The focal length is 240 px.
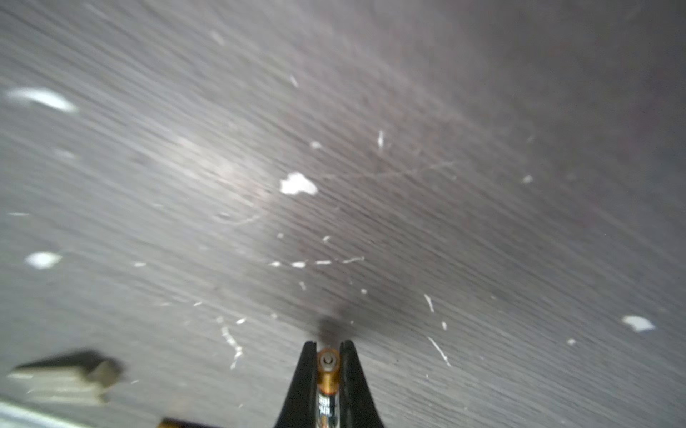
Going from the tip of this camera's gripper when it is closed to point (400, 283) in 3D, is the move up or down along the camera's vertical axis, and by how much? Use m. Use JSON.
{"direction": "up", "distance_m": 0.027}

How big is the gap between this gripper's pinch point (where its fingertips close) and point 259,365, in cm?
3.9

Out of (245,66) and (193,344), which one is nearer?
(245,66)

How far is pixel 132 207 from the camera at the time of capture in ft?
0.267

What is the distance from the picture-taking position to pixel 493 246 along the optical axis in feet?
0.264

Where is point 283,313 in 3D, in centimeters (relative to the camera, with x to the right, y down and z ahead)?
(-1.8, 3.7, 9.8)

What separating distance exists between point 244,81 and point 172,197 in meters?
0.043

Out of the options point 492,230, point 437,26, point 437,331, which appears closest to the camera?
point 437,26

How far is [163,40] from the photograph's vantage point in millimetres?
61

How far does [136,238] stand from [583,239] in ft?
0.499

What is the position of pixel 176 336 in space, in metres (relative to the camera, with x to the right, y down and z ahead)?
(-0.067, 0.050, 0.108)

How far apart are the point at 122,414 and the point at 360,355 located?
14.6 cm

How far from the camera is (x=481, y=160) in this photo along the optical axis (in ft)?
0.227

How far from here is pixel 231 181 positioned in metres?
0.076

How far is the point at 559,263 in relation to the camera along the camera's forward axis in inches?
3.23

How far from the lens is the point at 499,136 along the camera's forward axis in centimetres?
6.6

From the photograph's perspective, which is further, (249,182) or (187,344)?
(187,344)

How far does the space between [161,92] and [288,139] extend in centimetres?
3.6

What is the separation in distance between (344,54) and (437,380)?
0.426ft

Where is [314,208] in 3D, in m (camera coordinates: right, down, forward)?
(-0.004, -0.003, 0.078)

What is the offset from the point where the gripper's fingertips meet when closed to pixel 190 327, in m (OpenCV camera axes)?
(-0.058, -0.005, 0.010)

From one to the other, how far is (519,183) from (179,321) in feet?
0.443

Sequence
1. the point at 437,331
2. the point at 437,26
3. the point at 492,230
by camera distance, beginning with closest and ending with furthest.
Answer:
1. the point at 437,26
2. the point at 492,230
3. the point at 437,331

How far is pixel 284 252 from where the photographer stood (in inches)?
3.38

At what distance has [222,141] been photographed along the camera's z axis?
0.070m

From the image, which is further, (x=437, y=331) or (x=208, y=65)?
(x=437, y=331)

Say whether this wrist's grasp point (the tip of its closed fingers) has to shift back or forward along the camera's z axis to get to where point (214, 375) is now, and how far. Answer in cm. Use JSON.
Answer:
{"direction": "forward", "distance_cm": 2.4}
